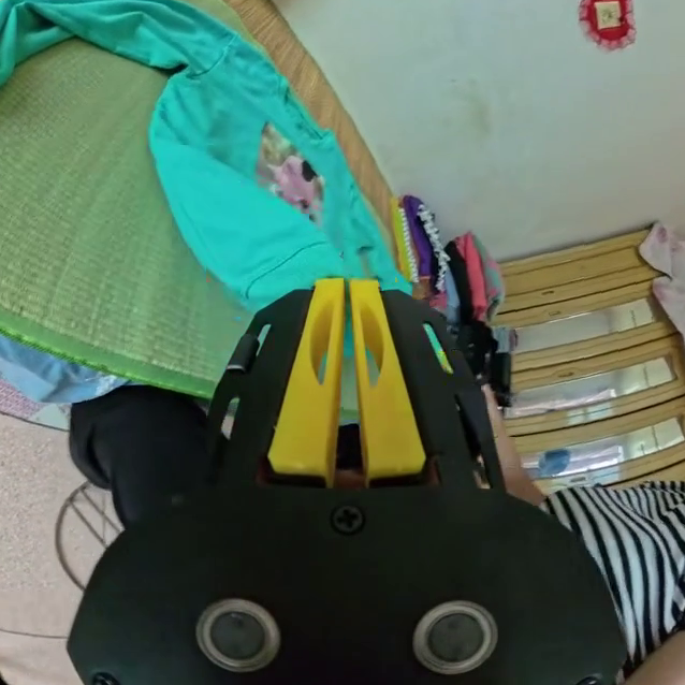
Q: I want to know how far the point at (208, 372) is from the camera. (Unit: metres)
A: From the viewpoint of this photo, the point at (208, 372) is 0.340 m away.
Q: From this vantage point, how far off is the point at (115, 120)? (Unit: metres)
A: The point at (115, 120) sits 0.226 m from the camera.
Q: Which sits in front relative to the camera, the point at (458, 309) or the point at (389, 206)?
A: Looking at the point at (458, 309) and the point at (389, 206), what sits nearer the lens is the point at (389, 206).
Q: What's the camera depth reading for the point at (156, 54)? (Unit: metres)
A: The point at (156, 54) appears at a camera distance of 0.238 m.
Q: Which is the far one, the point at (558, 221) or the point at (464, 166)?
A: For the point at (558, 221) versus the point at (464, 166), the deeper object is the point at (558, 221).
